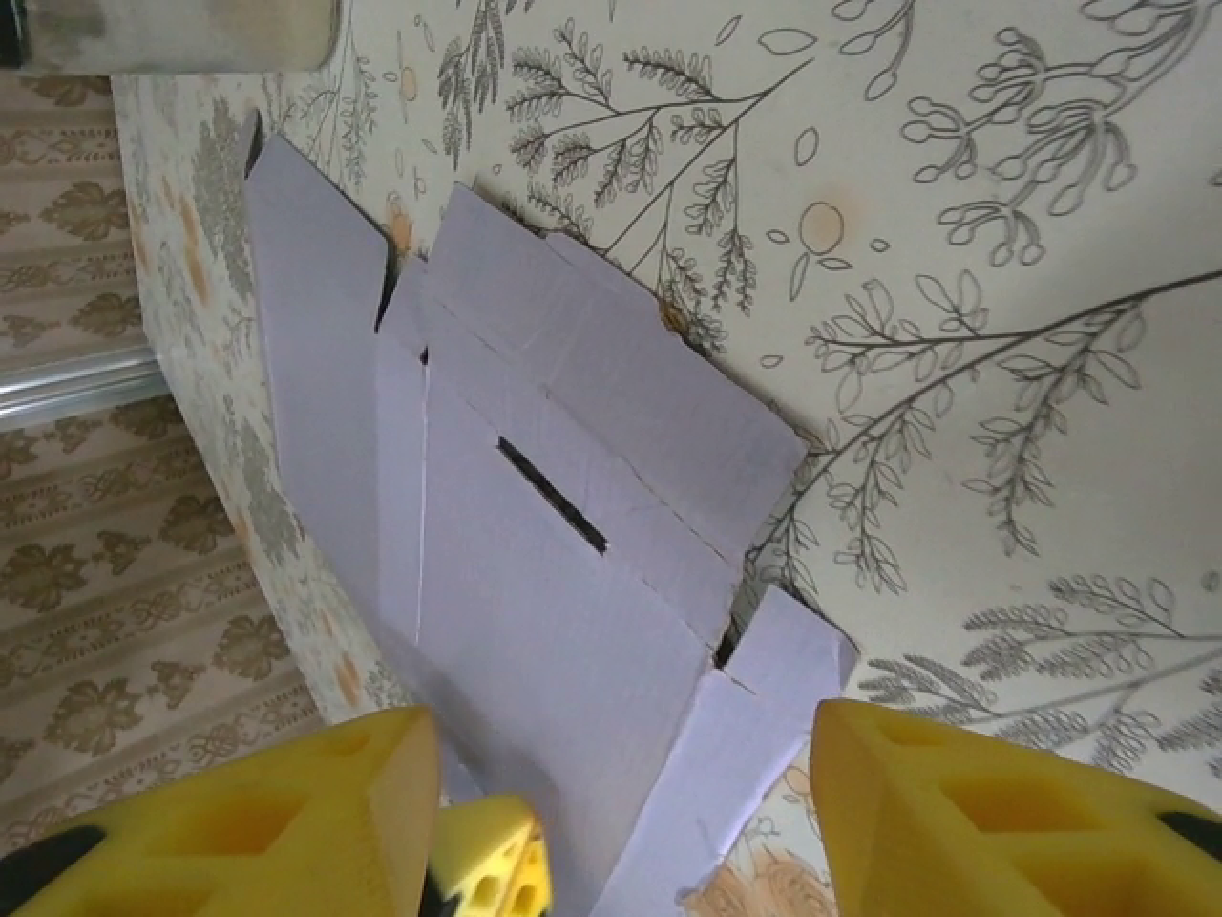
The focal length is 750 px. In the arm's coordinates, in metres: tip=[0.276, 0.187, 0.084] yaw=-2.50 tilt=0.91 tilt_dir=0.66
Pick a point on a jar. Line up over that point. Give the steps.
Jar: pixel (48, 37)
Going straight down, the gripper lands at: (934, 545)
Offset right in the picture ≈ -0.217 m
Offset up in the picture ≈ 0.089 m
Picture right, in the arm's axes = (cos(yaw), sin(yaw)) = (cos(-2.50), sin(-2.50)) = (-0.801, -0.598)
Picture up, in the arm's axes = (-sin(yaw), cos(yaw)) = (0.598, -0.801)
Move = offset right × picture right + offset up × picture up = -0.217 × (-0.801, -0.598) + 0.089 × (0.598, -0.801) = (0.227, 0.058) m
Goal = tip + move = (0.276, 0.187) + (0.227, 0.058) = (0.503, 0.245) m
Distance to move = √(0.227² + 0.058²) = 0.234 m
Lined up before the move (within 0.02 m)? 0.234 ≥ 0.02, so no
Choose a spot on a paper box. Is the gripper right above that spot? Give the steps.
Paper box: pixel (527, 482)
Going straight down, the gripper lands at: (934, 545)
Offset right in the picture ≈ -0.128 m
Offset up in the picture ≈ -0.038 m (measured parallel to the ground, though from here the point appears above the landing spot)
Picture right, in the arm's axes = (cos(yaw), sin(yaw)) = (cos(-2.50), sin(-2.50)) = (-0.801, -0.598)
Picture up, in the arm's axes = (-sin(yaw), cos(yaw)) = (0.598, -0.801)
Move = offset right × picture right + offset up × picture up = -0.128 × (-0.801, -0.598) + (-0.038) × (0.598, -0.801) = (0.080, 0.107) m
Goal = tip + move = (0.276, 0.187) + (0.080, 0.107) = (0.356, 0.294) m
Distance to move = √(0.080² + 0.107²) = 0.134 m
Lined up (within 0.02 m)? 0.134 ≥ 0.02, so no
